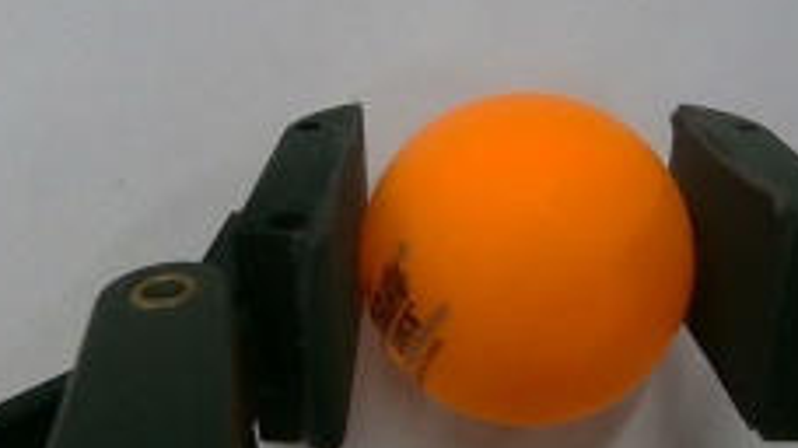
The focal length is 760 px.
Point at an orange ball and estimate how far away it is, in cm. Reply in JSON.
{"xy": [526, 250], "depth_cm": 7.7}
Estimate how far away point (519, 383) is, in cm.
7.9
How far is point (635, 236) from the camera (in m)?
0.08
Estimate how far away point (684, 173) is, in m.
0.10
